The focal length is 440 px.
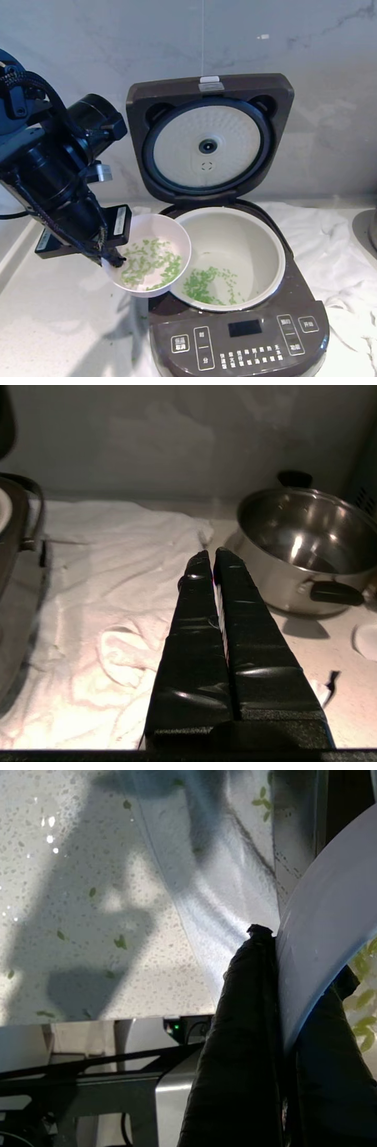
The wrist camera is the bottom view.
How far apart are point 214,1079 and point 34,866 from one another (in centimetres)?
31.1

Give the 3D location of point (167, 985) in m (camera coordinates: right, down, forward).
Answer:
(-0.019, 0.025, 0.422)

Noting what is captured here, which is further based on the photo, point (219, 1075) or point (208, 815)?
point (208, 815)

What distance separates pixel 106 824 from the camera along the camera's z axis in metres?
0.35

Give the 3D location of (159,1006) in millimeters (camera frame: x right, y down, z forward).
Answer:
(-27, 47, 433)

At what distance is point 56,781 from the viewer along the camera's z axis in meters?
0.33

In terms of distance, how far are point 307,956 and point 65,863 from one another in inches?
11.56

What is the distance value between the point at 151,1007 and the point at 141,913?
99mm

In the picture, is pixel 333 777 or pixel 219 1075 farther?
pixel 333 777

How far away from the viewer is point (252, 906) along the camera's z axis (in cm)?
39.0

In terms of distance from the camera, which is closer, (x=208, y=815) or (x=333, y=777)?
(x=333, y=777)

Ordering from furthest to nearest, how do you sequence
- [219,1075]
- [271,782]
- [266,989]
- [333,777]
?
[271,782] → [333,777] → [266,989] → [219,1075]

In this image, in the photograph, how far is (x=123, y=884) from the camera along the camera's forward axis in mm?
369

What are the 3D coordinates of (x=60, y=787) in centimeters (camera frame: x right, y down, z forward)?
(-9.0, -12.2, 33.1)

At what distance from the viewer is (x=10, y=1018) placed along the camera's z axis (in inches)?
16.25

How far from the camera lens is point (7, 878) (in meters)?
0.36

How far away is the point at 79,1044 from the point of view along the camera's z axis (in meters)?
1.44

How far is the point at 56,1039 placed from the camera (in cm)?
143.2

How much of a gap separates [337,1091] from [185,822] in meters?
0.30

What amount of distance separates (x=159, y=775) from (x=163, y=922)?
117mm

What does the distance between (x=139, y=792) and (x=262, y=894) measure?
130 mm

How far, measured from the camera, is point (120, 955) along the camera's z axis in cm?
40.0

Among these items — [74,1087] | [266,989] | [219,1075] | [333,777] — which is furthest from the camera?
[74,1087]
